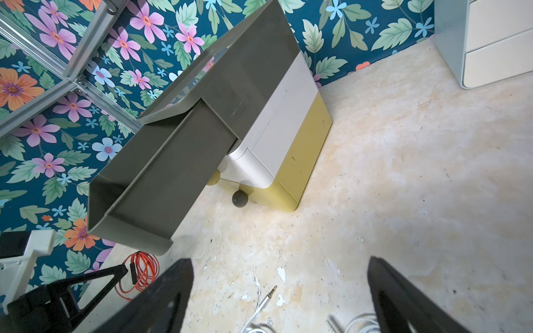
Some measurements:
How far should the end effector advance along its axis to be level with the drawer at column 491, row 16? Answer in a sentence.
The forward distance from the fingertips along the gripper's pointing direction to the drawer at column 491, row 16 is 18.8 cm.
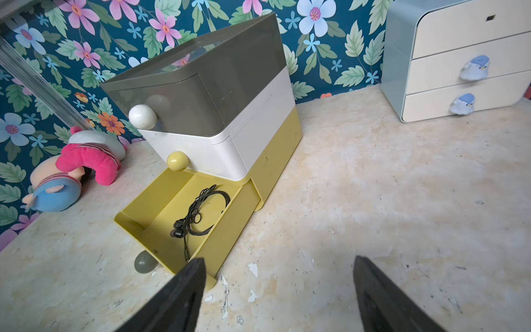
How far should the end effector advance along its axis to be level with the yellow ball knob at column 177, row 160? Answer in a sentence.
The forward distance from the fingertips along the gripper's pointing direction to the yellow ball knob at column 177, row 160 is 17.6 cm.
